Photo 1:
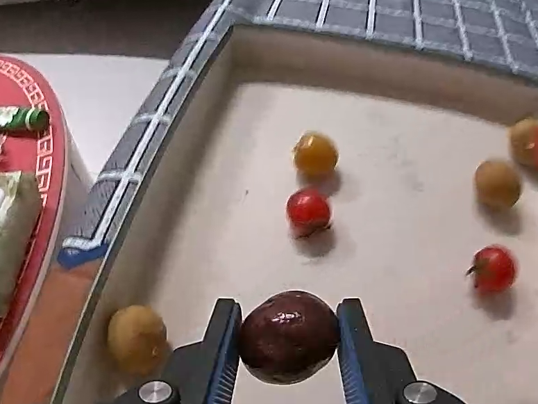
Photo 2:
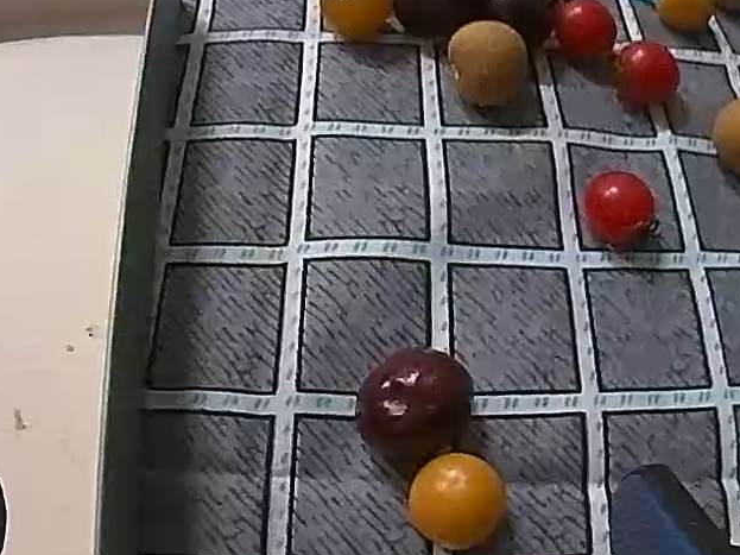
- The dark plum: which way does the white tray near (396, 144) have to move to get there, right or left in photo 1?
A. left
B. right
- A.
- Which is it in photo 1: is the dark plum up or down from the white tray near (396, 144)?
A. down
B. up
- A.
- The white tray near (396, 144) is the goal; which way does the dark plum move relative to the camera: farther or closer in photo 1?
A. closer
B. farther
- B.
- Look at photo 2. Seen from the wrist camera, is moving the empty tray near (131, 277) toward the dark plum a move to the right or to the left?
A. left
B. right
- B.
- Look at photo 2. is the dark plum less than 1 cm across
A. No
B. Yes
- A.
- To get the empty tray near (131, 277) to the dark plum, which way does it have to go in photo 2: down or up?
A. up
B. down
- B.
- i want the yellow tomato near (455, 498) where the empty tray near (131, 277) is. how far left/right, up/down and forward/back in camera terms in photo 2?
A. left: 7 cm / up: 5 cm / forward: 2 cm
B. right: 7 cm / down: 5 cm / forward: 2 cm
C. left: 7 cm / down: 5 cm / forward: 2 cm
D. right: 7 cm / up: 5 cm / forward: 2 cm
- A.
